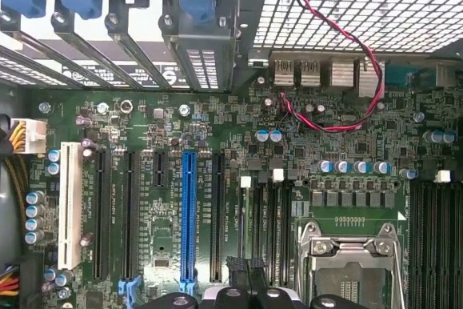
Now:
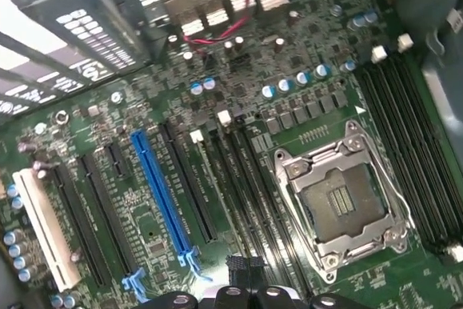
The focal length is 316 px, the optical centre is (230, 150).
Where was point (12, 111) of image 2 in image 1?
[83, 82]
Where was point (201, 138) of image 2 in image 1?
[249, 185]
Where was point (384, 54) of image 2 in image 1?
[448, 179]
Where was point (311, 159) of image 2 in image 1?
[338, 244]
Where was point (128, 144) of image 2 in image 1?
[176, 157]
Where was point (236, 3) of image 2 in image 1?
[335, 77]
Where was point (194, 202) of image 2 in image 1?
[216, 237]
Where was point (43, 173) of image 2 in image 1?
[89, 152]
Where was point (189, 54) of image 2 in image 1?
[270, 101]
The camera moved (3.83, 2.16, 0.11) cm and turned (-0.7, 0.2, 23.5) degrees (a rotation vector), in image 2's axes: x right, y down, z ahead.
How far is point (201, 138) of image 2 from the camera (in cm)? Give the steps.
Same point in image 1: (249, 185)
Lens distortion: small
Corrected for the turn = (249, 185) rotated by (0.7, -0.2, -23.5) degrees = (259, 171)
Parallax in x = 259 - 201 = 58 px
Pixels from centre = 259 - 230 = 29 px
Depth = (focal length · move right - pixels from centre · move ahead) / parallax = (316 · 3.83 - 29 · 0.11) / 58 = (1210.28 - 3.19) / 58 = 1207.09 / 58 = 20.8 cm
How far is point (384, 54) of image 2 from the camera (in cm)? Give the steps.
Same point in image 1: (448, 179)
Lens distortion: small
Corrected for the turn = (448, 179) rotated by (0.7, -0.2, -23.5) degrees = (439, 86)
Parallax in x = 439 - 384 = 55 px
Pixels from centre = 439 - 230 = 209 px
Depth = (focal length · move right - pixels from centre · move ahead) / parallax = (316 · 3.83 - 209 · 0.11) / 55 = (1210.28 - 22.99) / 55 = 1187.29 / 55 = 21.6 cm
